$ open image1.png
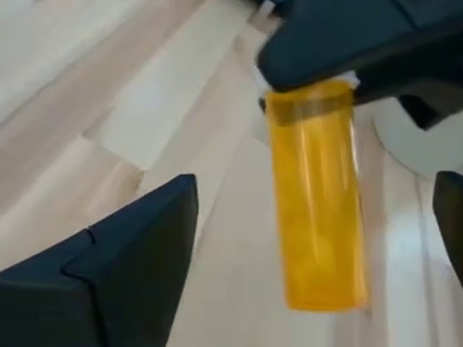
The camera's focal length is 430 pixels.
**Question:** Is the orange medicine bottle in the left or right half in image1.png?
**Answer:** Right.

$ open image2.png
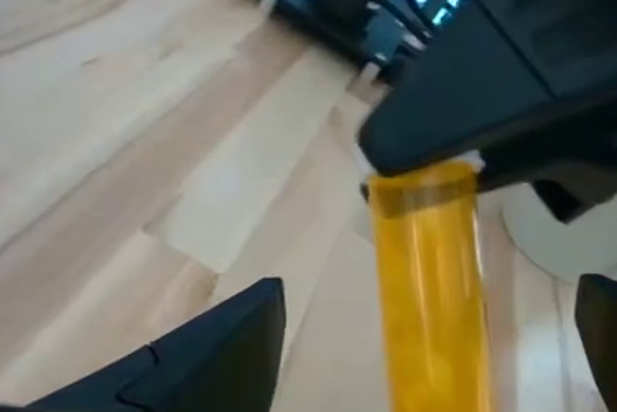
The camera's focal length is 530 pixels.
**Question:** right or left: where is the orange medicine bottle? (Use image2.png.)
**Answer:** Right.

